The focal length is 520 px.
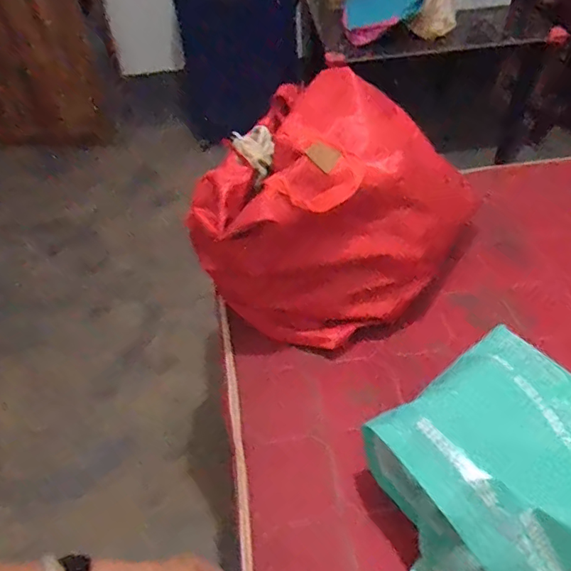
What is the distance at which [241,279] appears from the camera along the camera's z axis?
0.875 m

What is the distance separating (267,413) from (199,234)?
34.3cm

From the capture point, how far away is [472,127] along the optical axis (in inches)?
88.61

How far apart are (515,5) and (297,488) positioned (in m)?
2.194

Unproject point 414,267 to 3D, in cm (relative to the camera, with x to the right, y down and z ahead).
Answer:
(21.5, -3.0, 86.5)

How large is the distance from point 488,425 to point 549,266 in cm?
50.7

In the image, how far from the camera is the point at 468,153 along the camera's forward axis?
226.9 centimetres

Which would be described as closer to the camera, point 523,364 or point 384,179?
point 523,364

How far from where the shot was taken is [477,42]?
212.9 cm

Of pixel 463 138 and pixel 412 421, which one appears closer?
pixel 412 421

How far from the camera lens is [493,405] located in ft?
2.076

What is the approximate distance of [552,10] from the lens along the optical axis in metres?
2.159

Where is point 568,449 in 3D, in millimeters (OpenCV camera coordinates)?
(332, 193, 606)

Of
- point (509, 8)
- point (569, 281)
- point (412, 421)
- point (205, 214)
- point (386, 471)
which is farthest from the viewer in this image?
point (509, 8)

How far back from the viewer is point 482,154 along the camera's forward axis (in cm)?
226.4

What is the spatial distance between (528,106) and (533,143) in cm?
17.7

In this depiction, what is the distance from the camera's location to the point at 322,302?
34.74 inches

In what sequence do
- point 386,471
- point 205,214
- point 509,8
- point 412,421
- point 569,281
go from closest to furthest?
point 412,421 → point 386,471 → point 205,214 → point 569,281 → point 509,8

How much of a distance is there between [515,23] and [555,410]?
2.077 meters

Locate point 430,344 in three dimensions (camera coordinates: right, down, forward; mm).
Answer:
(253, 102, 900)

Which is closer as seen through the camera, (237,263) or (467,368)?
(467,368)

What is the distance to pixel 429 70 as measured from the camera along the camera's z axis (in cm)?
199.0

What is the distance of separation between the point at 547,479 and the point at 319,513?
0.998 ft
